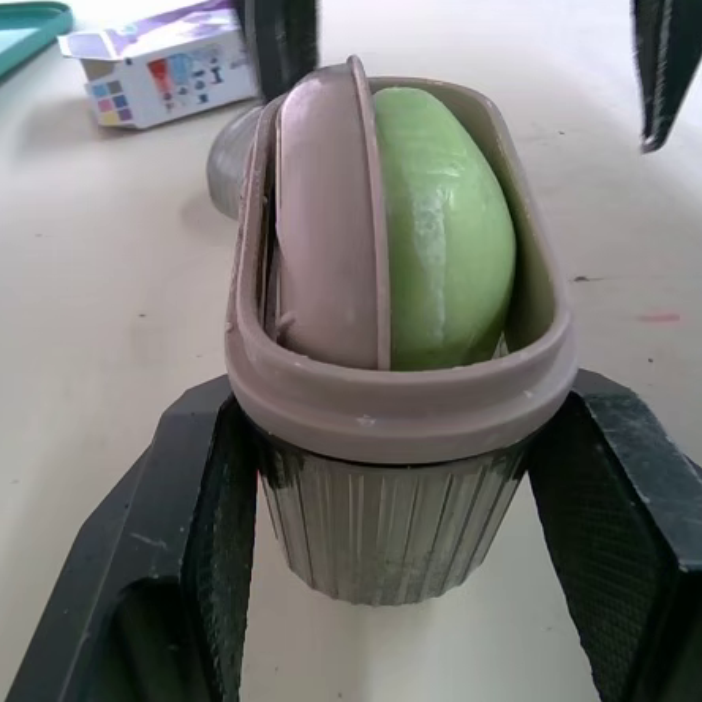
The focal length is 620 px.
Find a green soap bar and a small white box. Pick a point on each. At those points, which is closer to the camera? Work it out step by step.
Green soap bar: pixel (446, 211), depth: about 7.0 cm
Small white box: pixel (162, 68), depth: about 29.6 cm
Comparison: 7.0 < 29.6
Closer: green soap bar
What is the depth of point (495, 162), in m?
0.086
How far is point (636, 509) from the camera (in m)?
0.060
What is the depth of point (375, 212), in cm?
6.8
